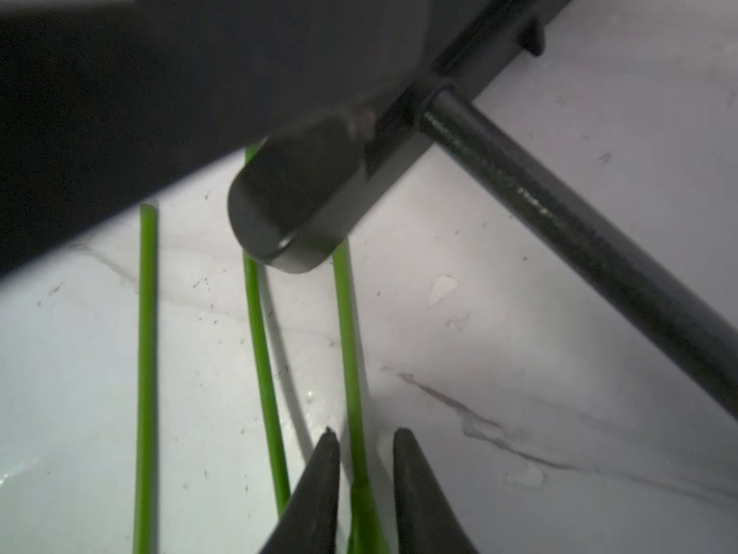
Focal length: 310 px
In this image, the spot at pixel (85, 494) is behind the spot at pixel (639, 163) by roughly 0.030m.
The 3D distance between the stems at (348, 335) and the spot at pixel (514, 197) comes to 0.063m.
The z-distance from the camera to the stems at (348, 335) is 0.105m.
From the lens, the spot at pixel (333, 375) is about 0.106m away.
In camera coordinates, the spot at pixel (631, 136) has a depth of 0.094m.
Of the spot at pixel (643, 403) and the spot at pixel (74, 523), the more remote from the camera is the spot at pixel (74, 523).
